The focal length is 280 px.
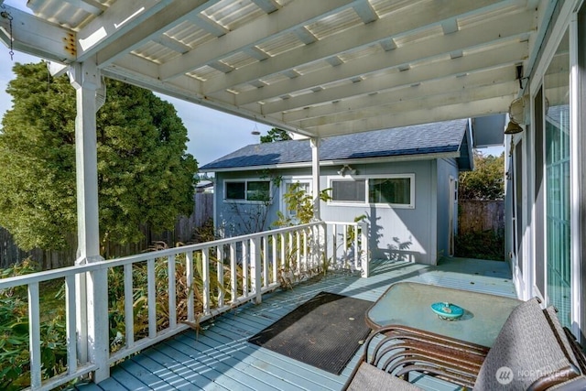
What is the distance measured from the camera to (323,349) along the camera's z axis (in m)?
2.80

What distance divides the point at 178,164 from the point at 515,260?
7434mm

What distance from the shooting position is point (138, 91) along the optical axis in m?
6.66

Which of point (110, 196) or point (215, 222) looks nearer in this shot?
point (110, 196)

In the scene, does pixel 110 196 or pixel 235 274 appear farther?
pixel 110 196

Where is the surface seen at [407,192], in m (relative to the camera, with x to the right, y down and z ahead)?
(2.61, -0.06, 6.41)

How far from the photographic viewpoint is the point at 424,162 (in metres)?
6.19

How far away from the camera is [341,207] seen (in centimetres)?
738

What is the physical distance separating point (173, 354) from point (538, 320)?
2890 millimetres

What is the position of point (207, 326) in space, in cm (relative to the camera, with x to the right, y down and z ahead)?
(-101, 155, 334)

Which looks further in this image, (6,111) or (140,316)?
(6,111)

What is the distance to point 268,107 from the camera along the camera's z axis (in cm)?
442

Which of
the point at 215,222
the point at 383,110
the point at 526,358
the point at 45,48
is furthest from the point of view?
the point at 215,222

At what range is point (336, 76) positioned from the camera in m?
3.17

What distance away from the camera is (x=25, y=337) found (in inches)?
96.2

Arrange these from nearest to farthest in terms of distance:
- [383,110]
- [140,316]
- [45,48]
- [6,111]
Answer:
1. [45,48]
2. [140,316]
3. [383,110]
4. [6,111]

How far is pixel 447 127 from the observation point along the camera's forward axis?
7.13 meters

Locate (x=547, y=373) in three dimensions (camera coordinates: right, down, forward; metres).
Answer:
(0.85, 0.60, 0.95)

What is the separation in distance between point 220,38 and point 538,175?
10.1 feet

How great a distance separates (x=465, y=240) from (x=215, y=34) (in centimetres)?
948

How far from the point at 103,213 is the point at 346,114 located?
5.55m

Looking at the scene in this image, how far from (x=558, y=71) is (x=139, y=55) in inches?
138

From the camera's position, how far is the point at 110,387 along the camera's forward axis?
229 centimetres
